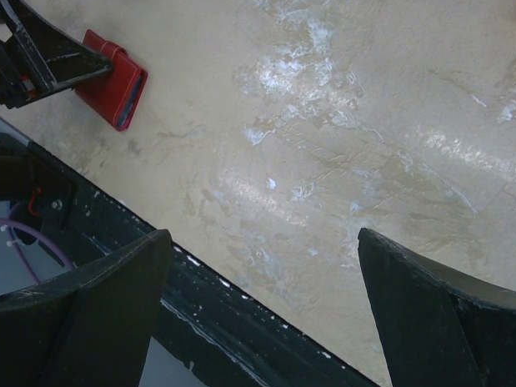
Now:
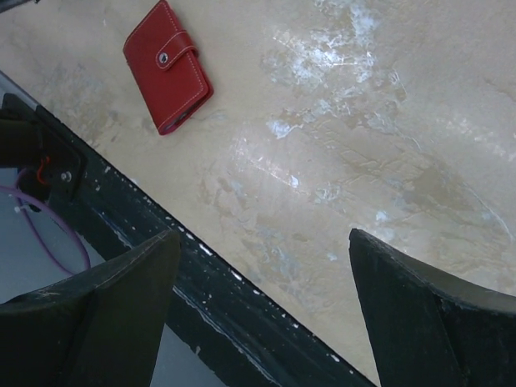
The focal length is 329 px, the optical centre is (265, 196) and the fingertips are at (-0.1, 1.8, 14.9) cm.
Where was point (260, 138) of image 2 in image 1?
[237, 147]
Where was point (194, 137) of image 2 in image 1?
[177, 154]
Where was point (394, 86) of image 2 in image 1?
[352, 85]
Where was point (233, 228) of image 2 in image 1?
[218, 236]
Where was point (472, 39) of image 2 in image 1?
[413, 37]
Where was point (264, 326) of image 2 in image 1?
[255, 331]
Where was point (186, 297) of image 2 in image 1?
[177, 311]
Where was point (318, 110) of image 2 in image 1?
[287, 115]
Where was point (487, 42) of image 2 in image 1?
[426, 38]
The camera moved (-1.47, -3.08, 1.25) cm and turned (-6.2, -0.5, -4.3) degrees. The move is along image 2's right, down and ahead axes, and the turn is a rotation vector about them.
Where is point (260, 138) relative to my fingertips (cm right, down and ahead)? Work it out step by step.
Same point in image 1: (237, 147)
Lens distortion: small
Without the rotation = (237, 147) rotated by (6.2, 0.5, 4.3) degrees = (244, 108)
Shift in y = 108 − 138 = -30 px
Pixels from centre = 108 − 196 = -88 px
Depth = (focal length × move down − pixels from centre × move ahead) / shift = (329 × (-3.08) − (-88) × 1.25) / (-30) = (-1013.32 − (-110)) / (-30) = -903.32 / (-30) = 30.1 cm
Right of the camera = (x − centre x) × depth / focal length = (260 − 265) × 30.1 / 329 = -0.5 cm
Down from the camera = (y − centre y) × depth / focal length = (138 − 196) × 30.1 / 329 = -5.3 cm
Offset = (right, down, depth) − fingertips = (-0.5, -5.3, 30.1) − (-0.1, 1.8, 14.9) = (-0.4, -7.1, 15.2) cm
Between the fingers? no
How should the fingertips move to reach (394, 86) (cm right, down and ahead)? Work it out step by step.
Same point in image 1: (352, 85)
Lens distortion: small
Without the rotation = (352, 85) rotated by (6.2, 0.5, 4.3) degrees = (369, 51)
Shift in y = 51 − 86 = -35 px
Pixels from centre = 51 − 196 = -145 px
Depth = (focal length × move down − pixels from centre × move ahead) / shift = (329 × (-3.08) − (-145) × 1.25) / (-35) = (-1013.32 − (-181.25)) / (-35) = -832.07 / (-35) = 23.8 cm
Right of the camera = (x − centre x) × depth / focal length = (394 − 265) × 23.8 / 329 = 9.3 cm
Down from the camera = (y − centre y) × depth / focal length = (86 − 196) × 23.8 / 329 = -8.0 cm
Offset = (right, down, depth) − fingertips = (9.3, -8.0, 23.8) − (-0.1, 1.8, 14.9) = (9.4, -9.8, 8.9) cm
Between the fingers? no
